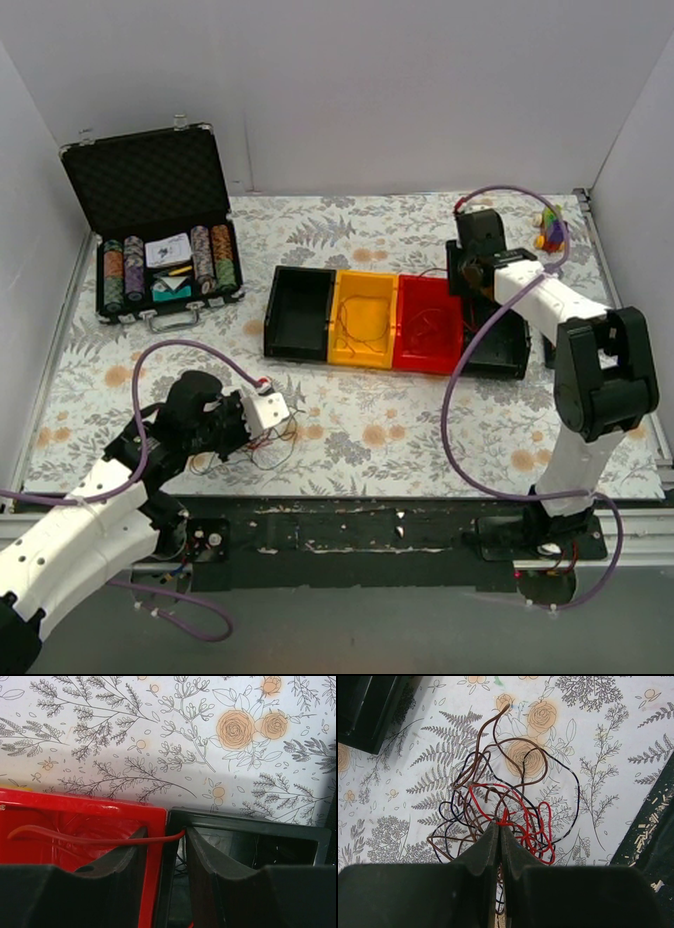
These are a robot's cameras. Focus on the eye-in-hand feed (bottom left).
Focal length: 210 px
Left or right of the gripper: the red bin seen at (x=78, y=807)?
left
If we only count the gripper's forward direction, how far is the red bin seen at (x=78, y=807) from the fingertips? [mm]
7
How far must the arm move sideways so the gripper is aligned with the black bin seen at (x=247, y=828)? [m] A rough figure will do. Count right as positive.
0.06
